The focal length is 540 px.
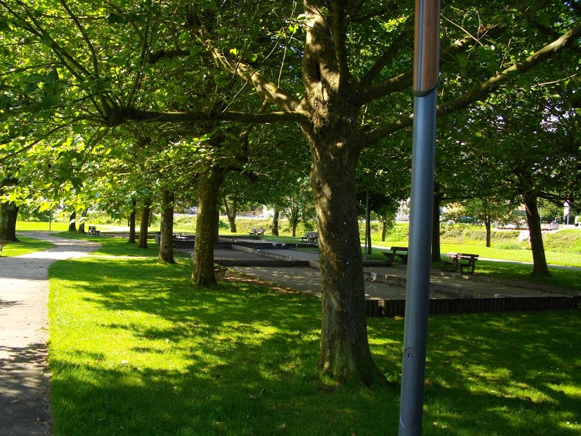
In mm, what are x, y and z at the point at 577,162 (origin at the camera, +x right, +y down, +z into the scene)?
(6933, -1350, 13468)

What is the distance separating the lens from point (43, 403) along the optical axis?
5176mm

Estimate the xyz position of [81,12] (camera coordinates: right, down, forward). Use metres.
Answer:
(-3.72, -3.66, 9.60)

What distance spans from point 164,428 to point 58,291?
26.2 ft

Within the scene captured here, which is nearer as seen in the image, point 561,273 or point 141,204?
point 141,204

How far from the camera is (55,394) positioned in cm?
534

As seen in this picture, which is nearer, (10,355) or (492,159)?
(10,355)

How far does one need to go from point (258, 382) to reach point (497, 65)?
440 centimetres

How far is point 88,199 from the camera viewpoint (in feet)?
26.3

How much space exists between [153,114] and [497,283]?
13.8 m

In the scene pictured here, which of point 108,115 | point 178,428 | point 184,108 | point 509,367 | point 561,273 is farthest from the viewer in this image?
point 561,273

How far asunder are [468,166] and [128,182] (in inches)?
380

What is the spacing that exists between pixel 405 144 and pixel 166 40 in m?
5.24

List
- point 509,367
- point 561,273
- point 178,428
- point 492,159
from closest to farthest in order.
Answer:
point 178,428 → point 509,367 → point 492,159 → point 561,273

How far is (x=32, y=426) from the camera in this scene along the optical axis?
4604mm

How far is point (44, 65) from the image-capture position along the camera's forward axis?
6.32 metres

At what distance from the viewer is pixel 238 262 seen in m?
20.3

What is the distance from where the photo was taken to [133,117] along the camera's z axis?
610cm

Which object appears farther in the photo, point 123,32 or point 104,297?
point 104,297

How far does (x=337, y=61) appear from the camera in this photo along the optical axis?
6227mm

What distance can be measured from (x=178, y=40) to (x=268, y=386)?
5.41 m

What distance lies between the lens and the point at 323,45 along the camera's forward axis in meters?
6.53

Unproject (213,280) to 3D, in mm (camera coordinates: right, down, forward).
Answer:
(-1934, 1583, 13630)
